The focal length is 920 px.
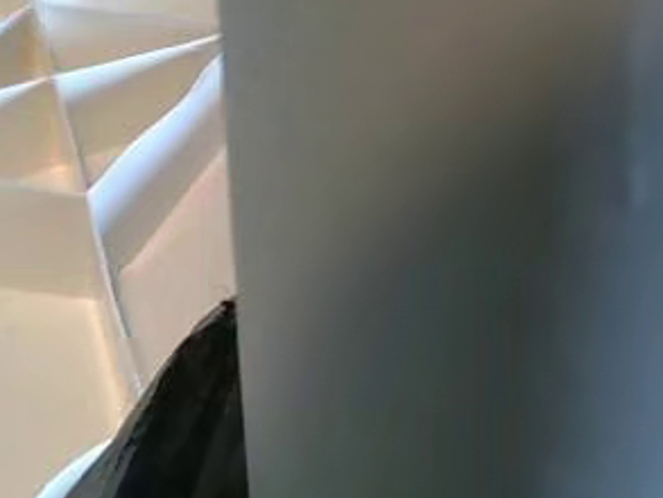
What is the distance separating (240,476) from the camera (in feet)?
0.21

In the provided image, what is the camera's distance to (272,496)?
0.06 metres

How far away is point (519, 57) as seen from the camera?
0.152ft

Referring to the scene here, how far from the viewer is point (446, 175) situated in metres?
0.05

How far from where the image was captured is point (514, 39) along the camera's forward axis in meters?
0.05

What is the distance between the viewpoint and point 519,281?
5.1 centimetres

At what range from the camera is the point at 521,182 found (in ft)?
0.16
